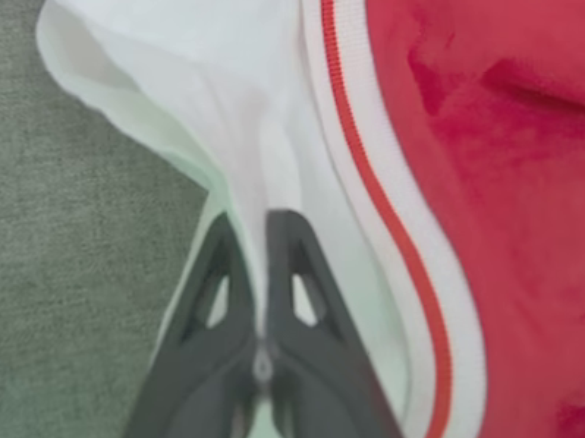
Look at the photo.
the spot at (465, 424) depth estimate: 143 millimetres
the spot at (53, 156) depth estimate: 152 millimetres
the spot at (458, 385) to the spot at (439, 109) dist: 61 millimetres
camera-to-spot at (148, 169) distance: 155 millimetres
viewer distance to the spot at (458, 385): 142 millimetres
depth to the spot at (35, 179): 150 millimetres
